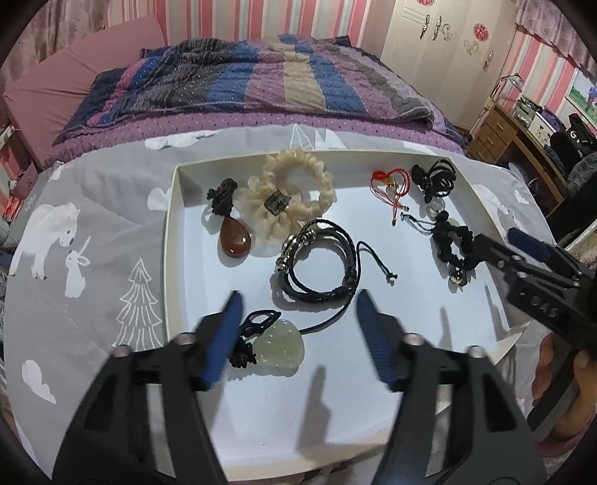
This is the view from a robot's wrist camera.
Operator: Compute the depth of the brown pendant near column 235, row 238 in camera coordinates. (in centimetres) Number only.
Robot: 17.5
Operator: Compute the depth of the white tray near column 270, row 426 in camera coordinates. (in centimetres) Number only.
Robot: 11.5
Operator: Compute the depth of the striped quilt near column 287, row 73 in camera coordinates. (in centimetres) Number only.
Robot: 94.2
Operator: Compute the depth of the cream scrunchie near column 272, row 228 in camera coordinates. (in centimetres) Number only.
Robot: 18.2
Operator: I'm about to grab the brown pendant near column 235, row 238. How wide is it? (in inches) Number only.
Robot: 1.0
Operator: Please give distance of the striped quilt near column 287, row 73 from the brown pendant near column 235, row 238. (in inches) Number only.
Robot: 44.4
